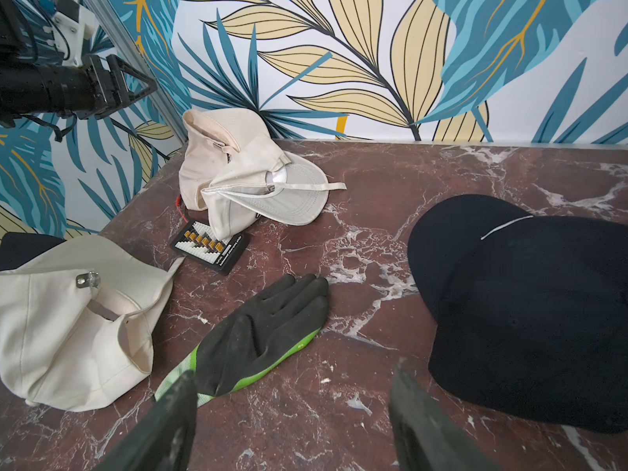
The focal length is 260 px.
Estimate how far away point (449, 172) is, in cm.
40.8
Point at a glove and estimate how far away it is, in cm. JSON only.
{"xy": [259, 330], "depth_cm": 33.6}
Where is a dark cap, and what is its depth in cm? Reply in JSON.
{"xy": [549, 318], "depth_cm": 17.6}
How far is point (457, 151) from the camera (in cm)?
42.9
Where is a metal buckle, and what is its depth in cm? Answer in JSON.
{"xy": [87, 280], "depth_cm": 35.2}
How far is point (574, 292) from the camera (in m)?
0.176
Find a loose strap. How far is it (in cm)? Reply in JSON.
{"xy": [308, 187], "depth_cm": 46.2}
